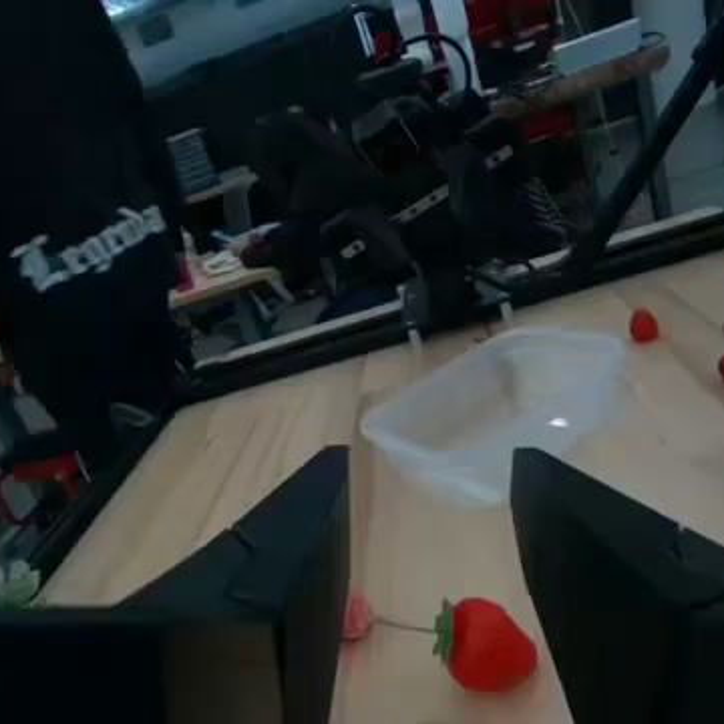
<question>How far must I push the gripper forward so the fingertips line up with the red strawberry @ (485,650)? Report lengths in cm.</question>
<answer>13.0 cm.</answer>
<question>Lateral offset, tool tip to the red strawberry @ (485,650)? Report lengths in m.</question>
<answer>0.039 m right.</answer>
